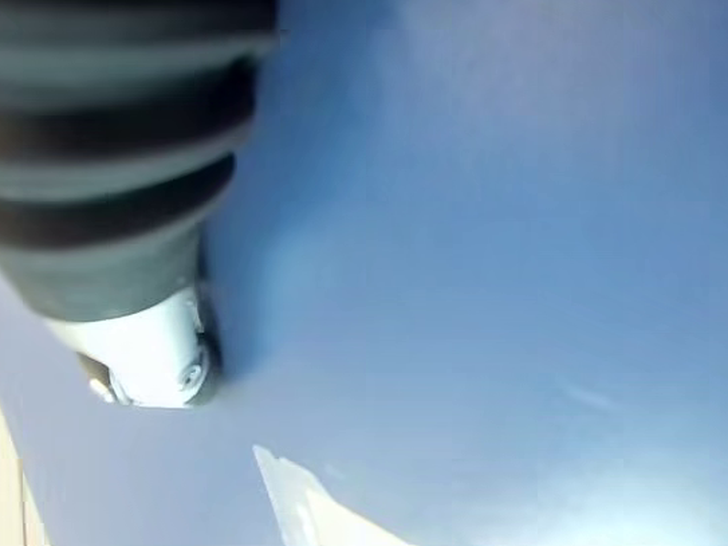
How far away does the spot at (535, 514) sit from the point where this was shot?
Around 102 mm
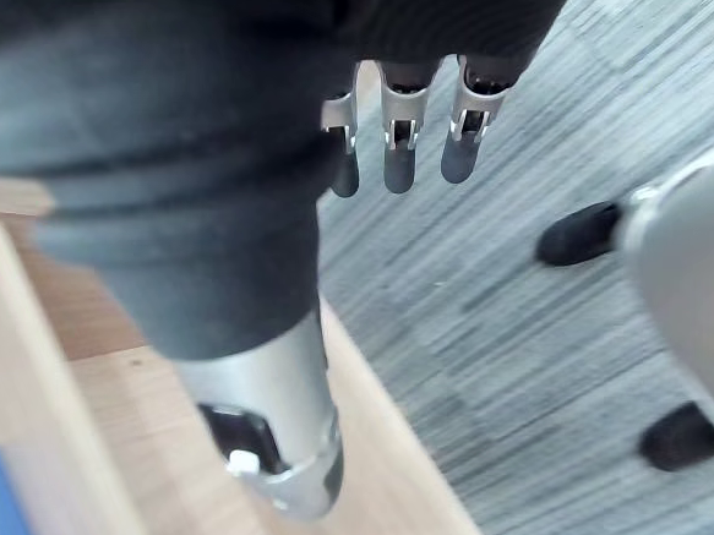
How far away does the spot at (142, 358) sit from the point where this was shot?
Around 766 mm
